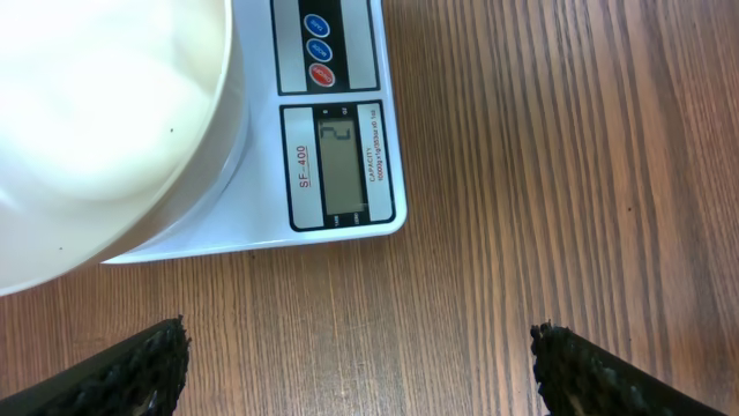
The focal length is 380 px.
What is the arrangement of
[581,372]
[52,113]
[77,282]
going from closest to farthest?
[581,372], [52,113], [77,282]

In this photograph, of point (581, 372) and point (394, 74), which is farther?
point (394, 74)

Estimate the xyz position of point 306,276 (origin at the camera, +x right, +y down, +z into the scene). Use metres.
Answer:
(-0.036, 0.038, 0.214)

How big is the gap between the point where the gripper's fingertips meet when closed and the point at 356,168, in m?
0.121

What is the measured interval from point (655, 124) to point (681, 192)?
0.044m

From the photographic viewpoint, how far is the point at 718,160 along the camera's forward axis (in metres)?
0.226

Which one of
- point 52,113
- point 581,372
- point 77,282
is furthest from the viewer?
point 77,282

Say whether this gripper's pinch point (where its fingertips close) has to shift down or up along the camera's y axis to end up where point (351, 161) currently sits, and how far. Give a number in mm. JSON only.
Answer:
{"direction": "up", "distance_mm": 60}

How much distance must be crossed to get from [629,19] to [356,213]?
0.693ft

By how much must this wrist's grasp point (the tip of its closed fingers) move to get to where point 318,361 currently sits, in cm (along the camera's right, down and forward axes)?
(-2.9, 5.2, 11.5)

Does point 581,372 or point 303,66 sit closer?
point 581,372

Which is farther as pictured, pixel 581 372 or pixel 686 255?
pixel 686 255

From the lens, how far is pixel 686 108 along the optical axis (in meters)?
0.228

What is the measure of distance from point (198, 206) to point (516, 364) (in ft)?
0.643

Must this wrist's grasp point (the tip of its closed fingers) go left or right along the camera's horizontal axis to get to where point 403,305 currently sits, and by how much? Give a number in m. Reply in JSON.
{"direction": "right", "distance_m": 0.020}

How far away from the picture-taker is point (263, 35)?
0.203 metres

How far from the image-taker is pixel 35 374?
207mm

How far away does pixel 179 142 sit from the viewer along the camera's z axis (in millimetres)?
186

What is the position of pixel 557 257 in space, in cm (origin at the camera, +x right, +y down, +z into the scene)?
(11.0, 2.8, 21.9)

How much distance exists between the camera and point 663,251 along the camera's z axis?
221mm

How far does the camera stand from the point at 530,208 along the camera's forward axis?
8.70 inches

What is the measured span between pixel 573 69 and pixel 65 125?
0.936 ft

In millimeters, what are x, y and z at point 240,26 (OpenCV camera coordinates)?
(-71, -100, 203)

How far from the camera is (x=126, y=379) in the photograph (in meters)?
0.072

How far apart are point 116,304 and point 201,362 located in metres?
0.059

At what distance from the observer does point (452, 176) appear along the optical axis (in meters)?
0.221

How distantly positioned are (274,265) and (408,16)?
0.170m
